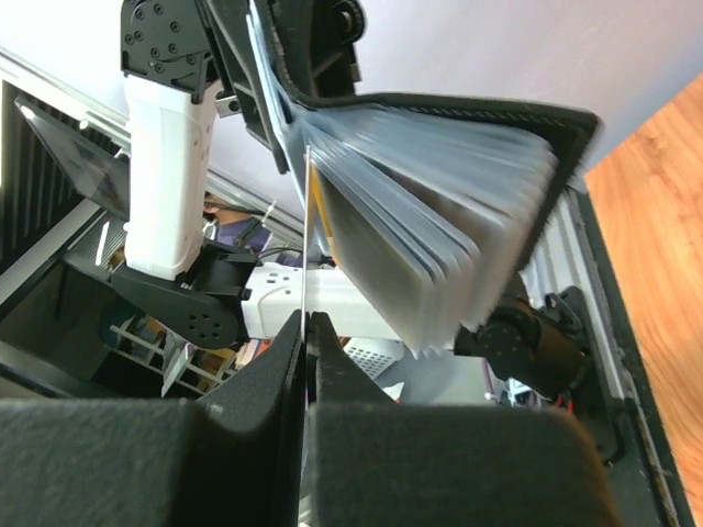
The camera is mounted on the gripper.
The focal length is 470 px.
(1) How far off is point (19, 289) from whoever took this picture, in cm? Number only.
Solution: 378.2
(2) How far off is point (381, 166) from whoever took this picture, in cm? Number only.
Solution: 13.0
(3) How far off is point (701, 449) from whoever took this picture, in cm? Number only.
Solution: 33.3
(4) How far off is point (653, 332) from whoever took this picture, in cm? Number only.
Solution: 41.5
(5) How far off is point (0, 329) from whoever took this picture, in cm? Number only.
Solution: 382.6
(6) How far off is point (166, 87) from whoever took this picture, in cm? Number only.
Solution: 32.1
